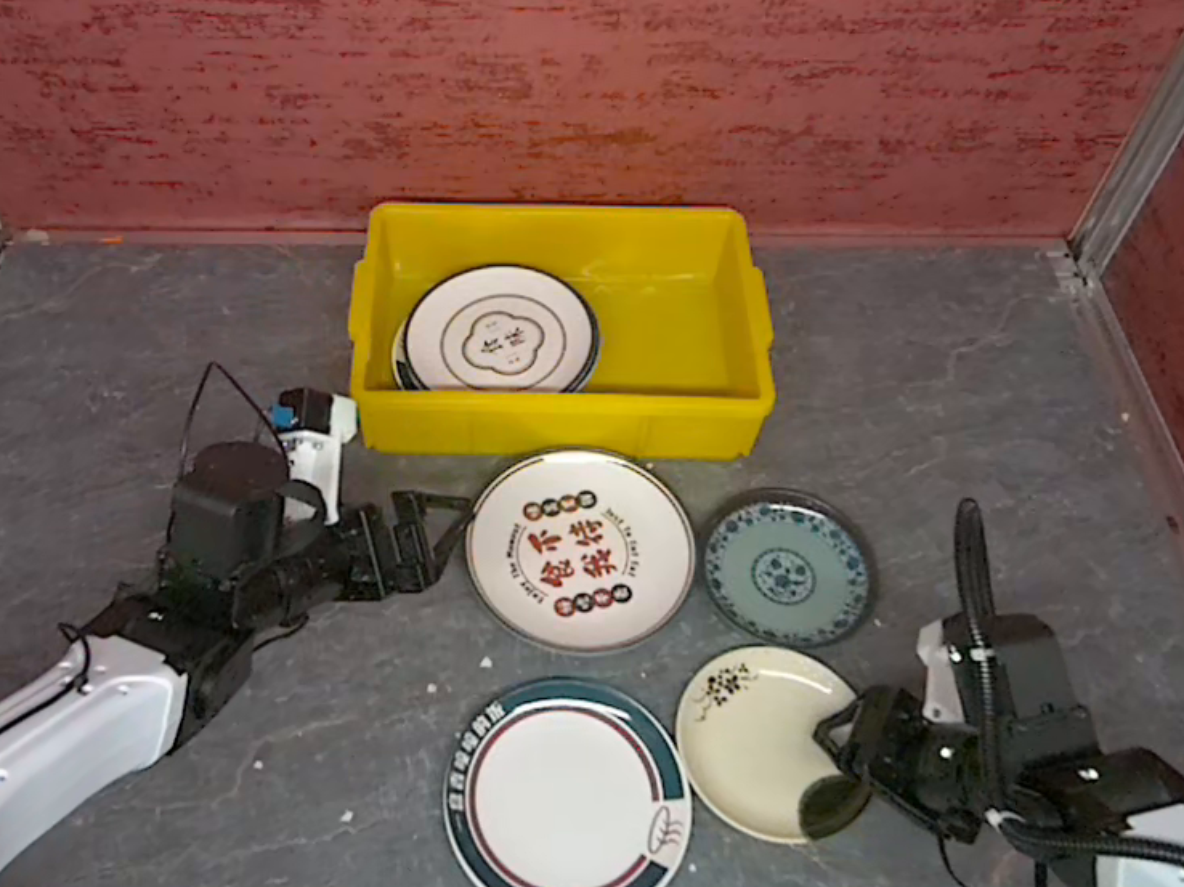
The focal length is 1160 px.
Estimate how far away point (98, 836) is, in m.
0.85
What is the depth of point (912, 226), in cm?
127.9
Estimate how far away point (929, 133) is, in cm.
117.7
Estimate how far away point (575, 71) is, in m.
1.11
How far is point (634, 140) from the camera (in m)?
1.18
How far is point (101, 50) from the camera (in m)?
1.11
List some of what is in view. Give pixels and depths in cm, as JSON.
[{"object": "white plate red characters", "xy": [573, 549], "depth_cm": 100.4}, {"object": "white plate quatrefoil outline", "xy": [472, 329], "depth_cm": 112.0}, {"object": "yellow plastic bin", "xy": [684, 366], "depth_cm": 113.8}]
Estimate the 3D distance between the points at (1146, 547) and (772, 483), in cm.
32.7
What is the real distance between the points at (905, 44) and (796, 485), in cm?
42.7
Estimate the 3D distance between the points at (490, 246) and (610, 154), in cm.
15.7
